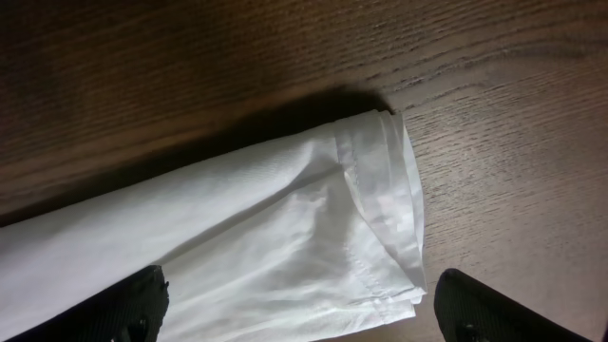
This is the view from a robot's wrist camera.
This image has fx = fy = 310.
how far till the fingertips are even with the shirt located at 284,248
[centimeters]

4.6 centimetres.

How far across, left or right, is the shirt located at 284,248 from the jaws? [centimeters]

0.8 centimetres to the left.

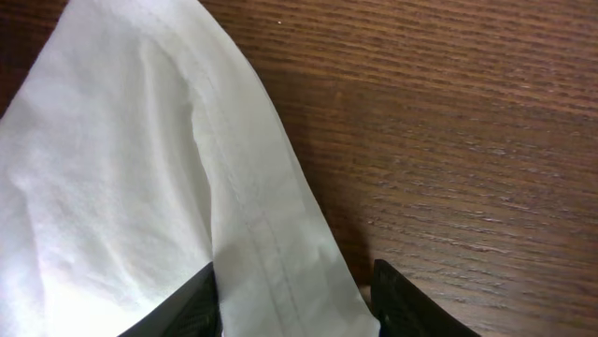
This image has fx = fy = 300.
how far till the fingertips are even with the shirt located at 271,243
[centimeters]

0.6 centimetres.

How far across, left or right, is the shirt located at 271,243 from the jaws? [centimeters]

0.8 centimetres to the left.

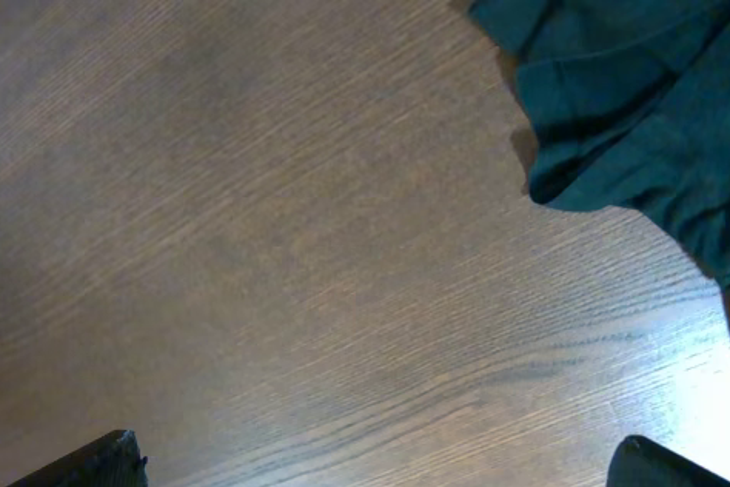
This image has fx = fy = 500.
how far till the fingertips are even with the dark garment located at 689,139
[centimeters]

17.8 centimetres.

How far across, left or right, is the dark garment located at 689,139 from the jaws? [centimeters]

15.2 centimetres to the right.

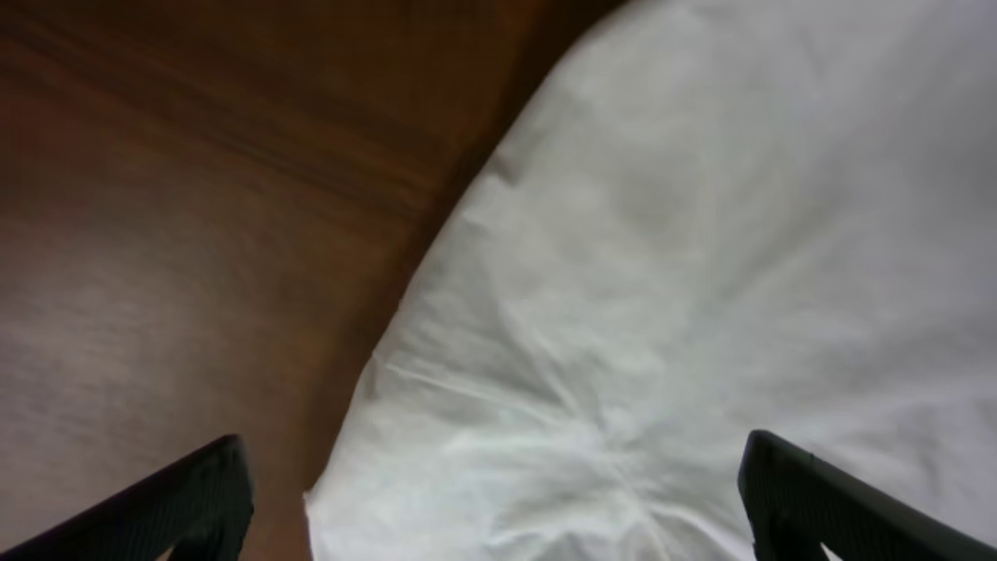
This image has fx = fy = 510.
how far till the fingertips are even with the shirt located at 703,281
[centimeters]

10.8 centimetres.

How far across, left or right, is the shirt located at 703,281 from the jaws? [centimeters]

8.0 centimetres to the right.

